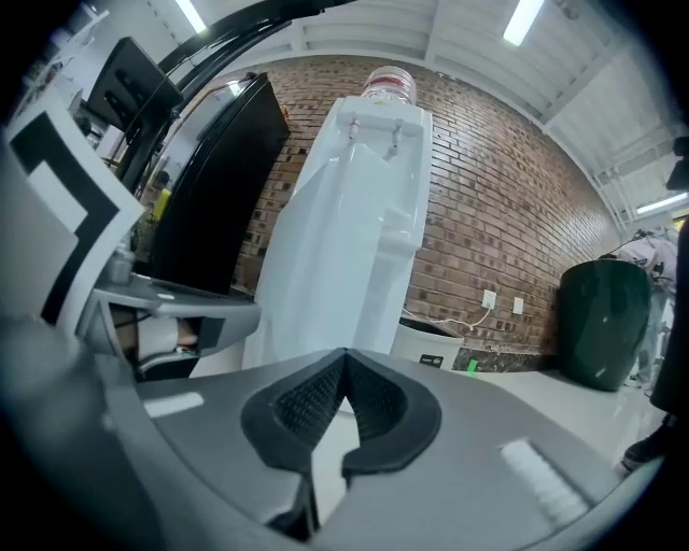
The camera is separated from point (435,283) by 0.673 m.
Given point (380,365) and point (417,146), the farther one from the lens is point (417,146).
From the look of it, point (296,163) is 0.744 m from the camera.
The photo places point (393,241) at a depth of 0.303 m.
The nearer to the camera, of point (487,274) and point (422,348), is point (422,348).
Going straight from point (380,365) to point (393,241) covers 0.259 m.
